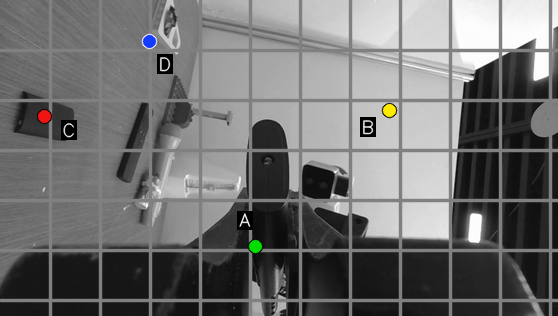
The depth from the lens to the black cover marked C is 29 cm.
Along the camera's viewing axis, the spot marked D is 52 cm out.
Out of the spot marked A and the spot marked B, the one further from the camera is the spot marked B.
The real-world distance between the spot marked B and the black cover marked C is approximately 93 cm.
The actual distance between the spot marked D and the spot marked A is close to 54 cm.
